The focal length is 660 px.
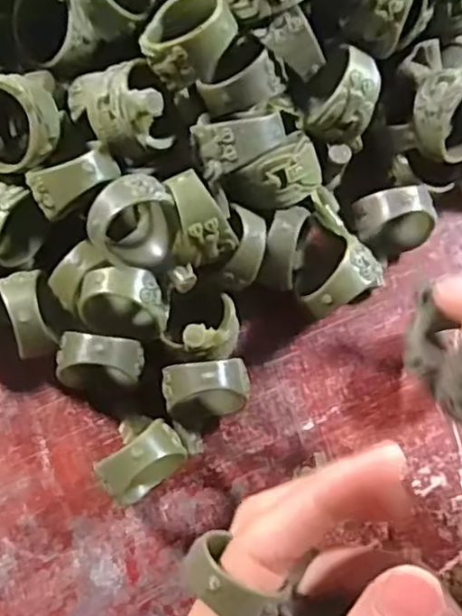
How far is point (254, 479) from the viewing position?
218 millimetres

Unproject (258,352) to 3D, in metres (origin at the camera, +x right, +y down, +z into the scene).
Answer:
(0.010, 0.016, 0.233)

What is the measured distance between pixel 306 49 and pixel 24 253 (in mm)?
113

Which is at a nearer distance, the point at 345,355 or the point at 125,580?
the point at 125,580

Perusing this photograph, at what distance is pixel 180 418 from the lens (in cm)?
21.5

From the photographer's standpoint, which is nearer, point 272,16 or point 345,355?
point 272,16

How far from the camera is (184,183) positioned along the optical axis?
200 millimetres

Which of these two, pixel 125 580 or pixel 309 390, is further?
pixel 309 390

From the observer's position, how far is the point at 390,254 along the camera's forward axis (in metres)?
0.244

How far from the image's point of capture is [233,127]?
201 mm

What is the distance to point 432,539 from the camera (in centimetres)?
21.4

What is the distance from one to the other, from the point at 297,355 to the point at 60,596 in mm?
114

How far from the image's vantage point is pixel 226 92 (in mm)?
213

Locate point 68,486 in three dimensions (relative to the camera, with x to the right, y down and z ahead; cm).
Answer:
(-5.5, 6.0, 21.4)

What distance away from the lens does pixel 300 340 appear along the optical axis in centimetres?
23.5

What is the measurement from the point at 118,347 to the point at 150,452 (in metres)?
0.035

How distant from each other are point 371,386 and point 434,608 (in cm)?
10.1

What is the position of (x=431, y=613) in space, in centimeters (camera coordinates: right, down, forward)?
(4.3, 6.6, 13.6)

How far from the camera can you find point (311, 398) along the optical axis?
22.8 cm

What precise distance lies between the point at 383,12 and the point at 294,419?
13.1 centimetres

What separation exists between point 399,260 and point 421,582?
13.4cm
